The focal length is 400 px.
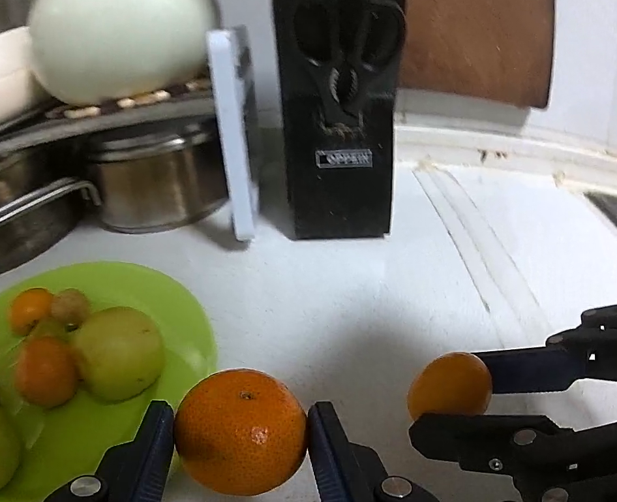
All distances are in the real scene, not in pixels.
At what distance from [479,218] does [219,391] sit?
0.34m

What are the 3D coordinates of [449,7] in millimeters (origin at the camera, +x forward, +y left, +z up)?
(363, -164, 268)

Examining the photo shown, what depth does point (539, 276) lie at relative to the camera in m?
0.30

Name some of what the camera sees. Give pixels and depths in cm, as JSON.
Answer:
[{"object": "green plate", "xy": [179, 296], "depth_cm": 24.4}, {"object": "larger mandarin", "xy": [240, 431], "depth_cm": 9.8}]

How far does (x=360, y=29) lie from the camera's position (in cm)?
22.5

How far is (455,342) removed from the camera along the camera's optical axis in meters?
0.24

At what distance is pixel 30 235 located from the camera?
12.29 inches

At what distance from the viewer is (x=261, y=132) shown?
465mm

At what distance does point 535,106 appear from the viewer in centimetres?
42.1

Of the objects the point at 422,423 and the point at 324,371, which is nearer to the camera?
the point at 422,423

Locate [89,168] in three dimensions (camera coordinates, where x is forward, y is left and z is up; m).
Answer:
(0.312, 0.188, 0.079)

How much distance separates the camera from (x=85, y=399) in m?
0.19

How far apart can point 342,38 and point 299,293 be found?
17.5cm

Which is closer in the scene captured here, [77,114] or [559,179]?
[77,114]

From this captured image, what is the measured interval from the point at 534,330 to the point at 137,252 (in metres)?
0.32

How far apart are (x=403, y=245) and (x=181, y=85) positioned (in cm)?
21.4

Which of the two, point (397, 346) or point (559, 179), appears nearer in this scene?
point (397, 346)

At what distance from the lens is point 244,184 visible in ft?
0.91
